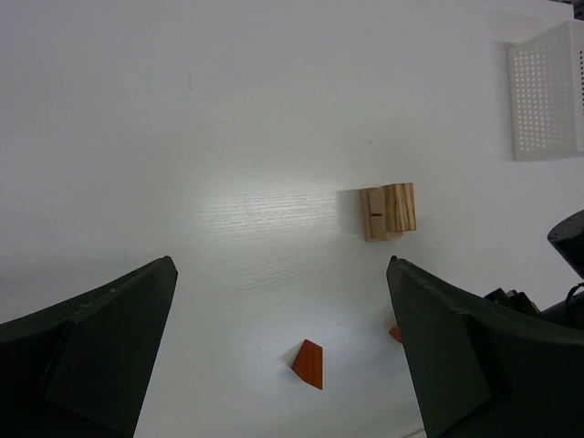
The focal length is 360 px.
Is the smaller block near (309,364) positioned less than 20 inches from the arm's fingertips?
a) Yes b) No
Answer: a
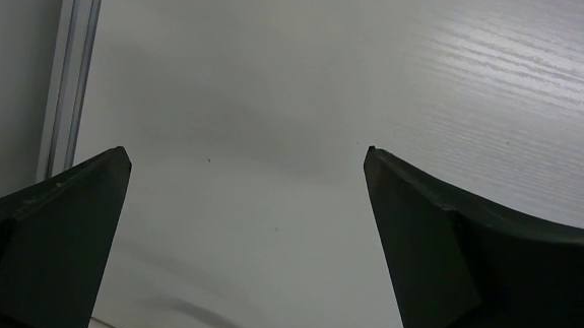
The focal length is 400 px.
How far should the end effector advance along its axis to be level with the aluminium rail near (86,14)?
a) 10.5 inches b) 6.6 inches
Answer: b
